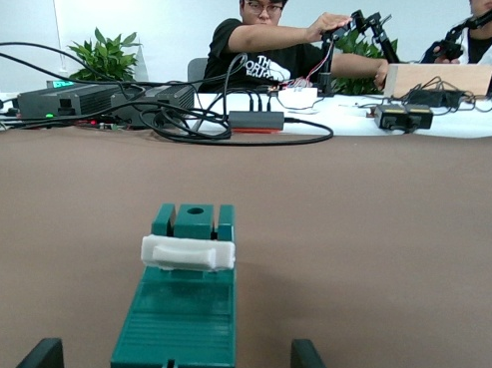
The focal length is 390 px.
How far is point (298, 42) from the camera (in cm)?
132.8
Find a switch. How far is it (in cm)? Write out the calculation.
Position in the image: (182, 310)
Endpoints: (127, 313), (235, 314)
Size in the image = √((235 − 127)² + (314 − 313)²) = 108 px
Physical size ≈ 4.3 cm
Distance from the camera = focal length × physical size / size in the image = 390 × 4.3 / 108 = 15.5 cm
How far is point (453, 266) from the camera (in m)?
0.244
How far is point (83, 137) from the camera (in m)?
0.602
